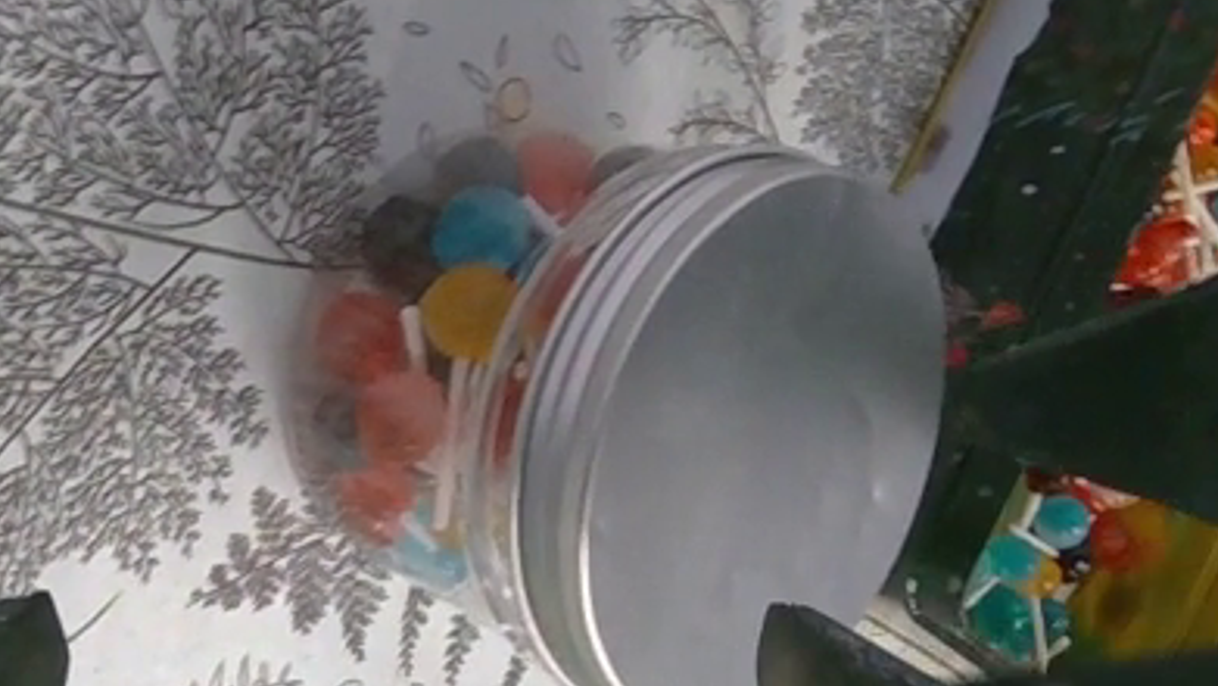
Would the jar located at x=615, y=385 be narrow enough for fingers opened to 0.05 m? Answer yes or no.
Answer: No.
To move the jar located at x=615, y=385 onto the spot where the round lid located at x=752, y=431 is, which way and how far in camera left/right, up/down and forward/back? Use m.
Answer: right 0.021; down 0.006; forward 0.015
